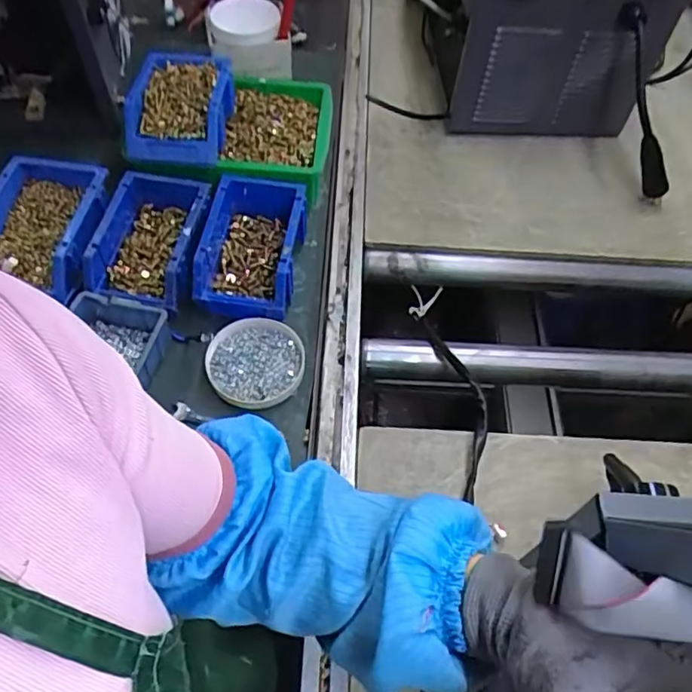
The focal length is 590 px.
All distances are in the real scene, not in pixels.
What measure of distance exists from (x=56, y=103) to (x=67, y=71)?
5.0 centimetres

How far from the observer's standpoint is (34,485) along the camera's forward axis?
0.703 feet

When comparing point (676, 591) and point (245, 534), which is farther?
point (245, 534)

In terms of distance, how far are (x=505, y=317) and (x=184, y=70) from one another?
0.689 m

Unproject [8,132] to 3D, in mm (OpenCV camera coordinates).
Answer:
(-447, -283, 776)

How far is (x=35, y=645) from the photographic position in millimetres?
202

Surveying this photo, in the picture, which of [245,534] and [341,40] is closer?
[245,534]

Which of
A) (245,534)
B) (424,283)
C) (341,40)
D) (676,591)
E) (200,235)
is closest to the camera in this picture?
(676,591)

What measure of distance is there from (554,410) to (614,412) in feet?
0.550

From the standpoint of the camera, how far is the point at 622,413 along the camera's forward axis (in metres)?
1.022

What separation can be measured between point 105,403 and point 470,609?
0.207m

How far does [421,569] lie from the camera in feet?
1.011

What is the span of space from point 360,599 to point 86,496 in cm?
16.1

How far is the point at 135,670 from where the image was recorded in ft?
0.765

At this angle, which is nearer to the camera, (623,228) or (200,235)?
(200,235)

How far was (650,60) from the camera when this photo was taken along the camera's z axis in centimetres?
88.7

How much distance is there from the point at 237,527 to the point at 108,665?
118 mm

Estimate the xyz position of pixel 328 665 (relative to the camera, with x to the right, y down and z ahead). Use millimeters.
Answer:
(-15, 276, 507)

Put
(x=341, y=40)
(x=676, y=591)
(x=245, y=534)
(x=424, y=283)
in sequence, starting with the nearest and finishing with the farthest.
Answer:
1. (x=676, y=591)
2. (x=245, y=534)
3. (x=424, y=283)
4. (x=341, y=40)

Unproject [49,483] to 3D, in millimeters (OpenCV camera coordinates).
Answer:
(-111, 52, 219)

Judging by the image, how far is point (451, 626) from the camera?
0.308 meters

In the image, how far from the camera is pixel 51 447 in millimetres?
220

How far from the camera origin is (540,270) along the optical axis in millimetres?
803
